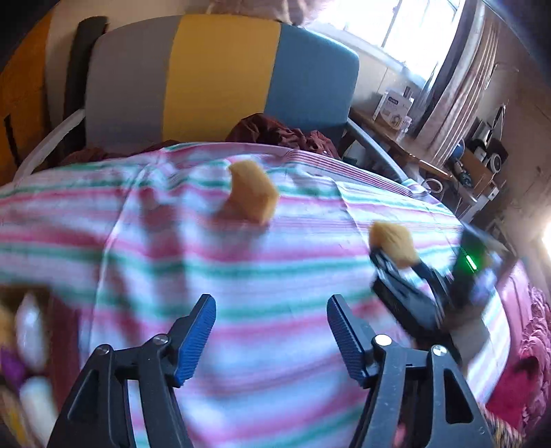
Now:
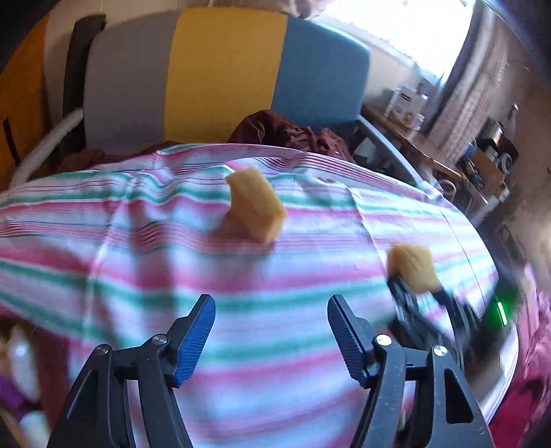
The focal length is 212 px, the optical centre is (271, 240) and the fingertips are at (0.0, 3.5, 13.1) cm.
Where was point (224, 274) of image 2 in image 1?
[227, 248]
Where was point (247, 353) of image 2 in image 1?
[246, 314]
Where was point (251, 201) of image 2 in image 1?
[251, 186]
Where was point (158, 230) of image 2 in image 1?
[168, 212]
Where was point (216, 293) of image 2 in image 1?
[220, 263]
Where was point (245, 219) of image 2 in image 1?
[243, 204]
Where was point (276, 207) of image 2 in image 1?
[270, 190]
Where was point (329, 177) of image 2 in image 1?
[317, 172]
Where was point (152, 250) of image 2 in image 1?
[162, 228]
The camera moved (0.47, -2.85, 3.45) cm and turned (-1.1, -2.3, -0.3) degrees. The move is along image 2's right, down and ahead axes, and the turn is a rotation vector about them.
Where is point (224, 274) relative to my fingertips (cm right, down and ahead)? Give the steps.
In image 1: (227, 248)
Lens distortion: small
With the camera's turn undone = (227, 248) rotated by (1.1, 2.3, 0.3) degrees = (236, 244)
Parallax in y = 244 − 274 = -30 px
Pixels from centre = 244 − 240 = 4 px
Depth = (focal length × move down − pixels from centre × move ahead) ÷ parallax = (212 × (-2.85) − 4 × 3.45) ÷ (-30) = (-604.2 − 13.8) ÷ (-30) = -618 ÷ (-30) = 20.6 cm
Right of the camera = (x − centre x) × depth ÷ focal length = (224 − 271) × 20.6 ÷ 212 = -4.6 cm
Down from the camera = (y − centre y) × depth ÷ focal length = (274 − 240) × 20.6 ÷ 212 = 3.3 cm
From the fingertips = (right, down, depth) − fingertips = (-4.6, 3.3, 20.6) − (0.0, 3.5, 13.1) = (-4.6, -0.2, 7.5) cm
Would closing now pinch that exact spot? no
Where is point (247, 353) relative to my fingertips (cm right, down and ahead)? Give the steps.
In image 1: (246, 314)
Lens distortion: too large to triangulate
Depth by eye ≈ 15.9 cm
Right of the camera ≈ -2.0 cm
Down from the camera ≈ 9.4 cm
From the fingertips = (right, down, depth) − fingertips = (-2.0, 9.4, 15.9) − (0.0, 3.5, 13.1) = (-2.0, 5.9, 2.8) cm
Would closing now pinch that exact spot? no
